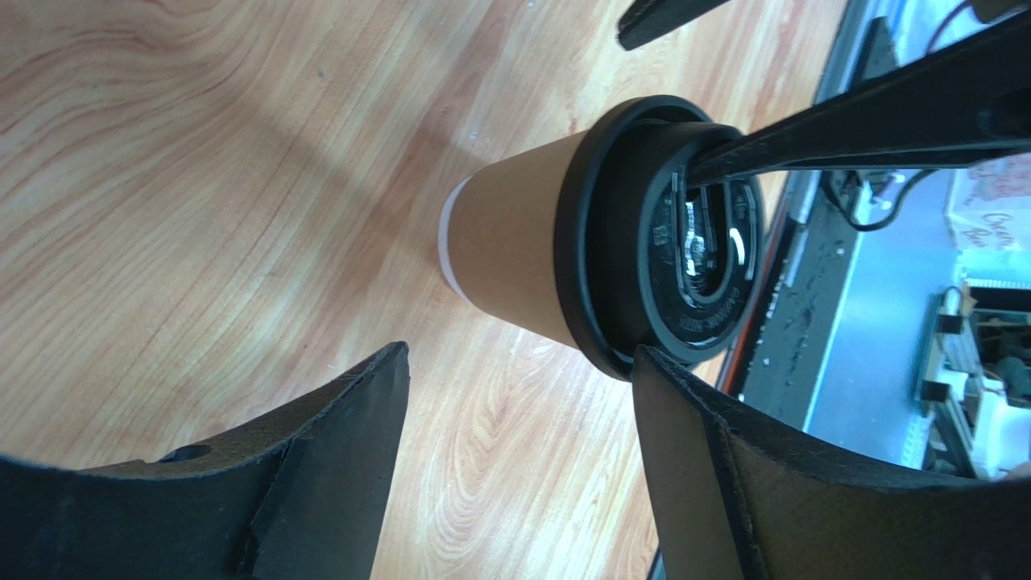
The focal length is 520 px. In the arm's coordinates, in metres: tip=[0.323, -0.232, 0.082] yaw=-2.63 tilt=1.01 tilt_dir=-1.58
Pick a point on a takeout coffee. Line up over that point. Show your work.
Takeout coffee: pixel (515, 236)
Spot straight below the gripper: (403, 334)
Gap right in the image ≈ 0.008 m
Gap up in the image ≈ 0.037 m
Image right, in the arm's axes = (cos(yaw), sin(yaw)) = (cos(-2.63), sin(-2.63)) = (-0.872, -0.490)
Image up, in the arm's axes = (-sin(yaw), cos(yaw)) = (0.490, -0.872)
Move = gap right × image right + gap up × image up = 0.008 × (-0.872, -0.490) + 0.037 × (0.490, -0.872) = (0.011, -0.036) m
New position = tip + move = (0.323, -0.232) + (0.011, -0.036) = (0.334, -0.268) m
Distance to move = √(0.011² + (-0.036)²) = 0.038 m
Already lined up (within 0.02 m)? 0.038 ≥ 0.02, so no
